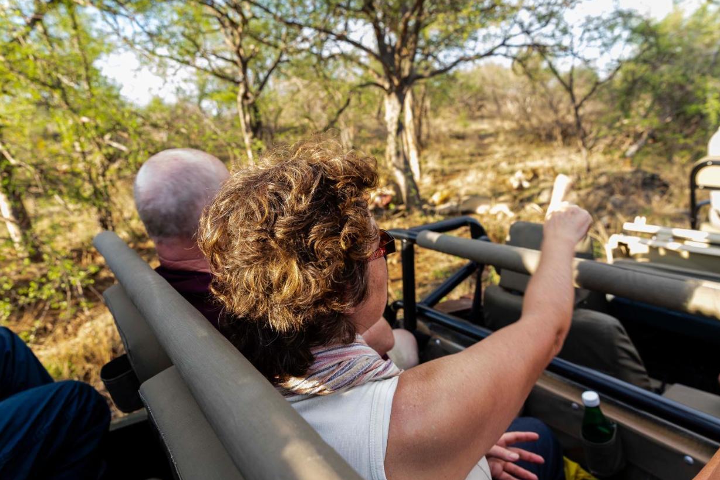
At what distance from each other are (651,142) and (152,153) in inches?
473

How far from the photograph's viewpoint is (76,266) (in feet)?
14.6

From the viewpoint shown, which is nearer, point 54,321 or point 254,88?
point 54,321

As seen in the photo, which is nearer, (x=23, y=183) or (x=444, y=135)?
(x=23, y=183)

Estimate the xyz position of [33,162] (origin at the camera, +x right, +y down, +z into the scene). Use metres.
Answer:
(-3.67, -0.88, 4.34)

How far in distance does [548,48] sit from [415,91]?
268 inches

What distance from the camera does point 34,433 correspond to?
1201 mm

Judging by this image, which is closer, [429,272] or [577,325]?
[577,325]

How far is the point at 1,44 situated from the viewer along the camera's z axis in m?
3.66

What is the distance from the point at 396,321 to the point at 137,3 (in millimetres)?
5510

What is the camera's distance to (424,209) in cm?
941

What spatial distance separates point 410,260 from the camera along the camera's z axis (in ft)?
6.63

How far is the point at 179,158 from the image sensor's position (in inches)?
65.6

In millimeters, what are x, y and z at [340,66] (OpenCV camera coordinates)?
(-437, -3947, 8809)

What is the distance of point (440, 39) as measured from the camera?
8.52 metres

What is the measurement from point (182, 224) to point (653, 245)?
249 centimetres

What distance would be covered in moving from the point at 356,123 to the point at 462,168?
415 centimetres

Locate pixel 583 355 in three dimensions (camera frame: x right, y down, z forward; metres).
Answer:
(0.96, 0.50, 1.69)

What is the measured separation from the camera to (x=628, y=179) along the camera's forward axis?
8.98 meters

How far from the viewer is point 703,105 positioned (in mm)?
8585

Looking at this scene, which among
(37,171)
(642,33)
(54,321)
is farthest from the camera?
(642,33)

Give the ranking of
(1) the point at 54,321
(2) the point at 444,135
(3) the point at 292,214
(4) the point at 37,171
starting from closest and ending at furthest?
(3) the point at 292,214
(4) the point at 37,171
(1) the point at 54,321
(2) the point at 444,135

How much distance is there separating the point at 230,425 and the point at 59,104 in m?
5.31
